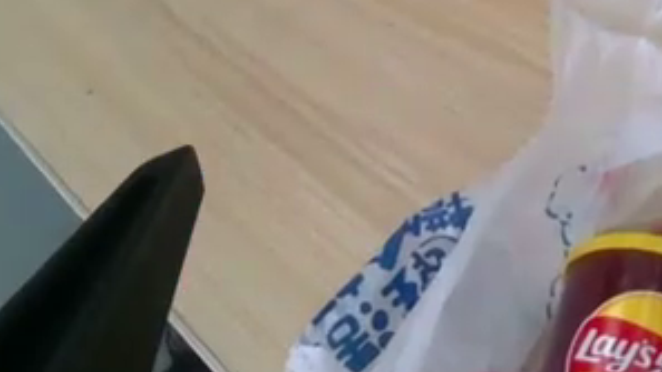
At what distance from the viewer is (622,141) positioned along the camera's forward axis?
0.989 feet

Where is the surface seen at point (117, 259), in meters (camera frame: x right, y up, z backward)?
(-0.027, -0.010, -0.100)

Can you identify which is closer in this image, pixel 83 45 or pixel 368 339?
pixel 368 339

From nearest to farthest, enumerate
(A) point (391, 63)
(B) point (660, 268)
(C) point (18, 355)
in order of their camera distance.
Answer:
(C) point (18, 355) → (B) point (660, 268) → (A) point (391, 63)

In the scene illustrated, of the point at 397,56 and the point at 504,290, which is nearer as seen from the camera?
the point at 504,290

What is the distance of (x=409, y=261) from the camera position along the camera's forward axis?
0.318 metres

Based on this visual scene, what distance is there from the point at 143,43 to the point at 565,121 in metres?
0.319

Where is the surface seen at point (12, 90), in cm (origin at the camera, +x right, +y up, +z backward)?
(-21.0, 6.4, -52.7)

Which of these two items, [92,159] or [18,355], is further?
[92,159]

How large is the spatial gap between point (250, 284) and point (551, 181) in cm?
15.8

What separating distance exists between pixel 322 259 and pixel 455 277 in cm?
12.2

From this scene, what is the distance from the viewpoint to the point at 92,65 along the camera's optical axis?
0.518 meters

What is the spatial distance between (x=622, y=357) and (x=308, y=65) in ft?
0.938

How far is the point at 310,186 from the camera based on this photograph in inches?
15.60

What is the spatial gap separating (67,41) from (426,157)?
0.963 feet

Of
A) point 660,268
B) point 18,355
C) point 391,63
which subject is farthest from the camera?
point 391,63

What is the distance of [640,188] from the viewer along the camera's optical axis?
306mm

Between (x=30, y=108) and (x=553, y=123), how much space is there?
1.176 feet

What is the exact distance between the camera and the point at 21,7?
585mm

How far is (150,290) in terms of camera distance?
0.346 feet

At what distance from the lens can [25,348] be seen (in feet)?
0.290

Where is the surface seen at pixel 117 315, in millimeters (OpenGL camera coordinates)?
(-26, -16, -94)

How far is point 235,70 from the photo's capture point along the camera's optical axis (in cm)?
47.2
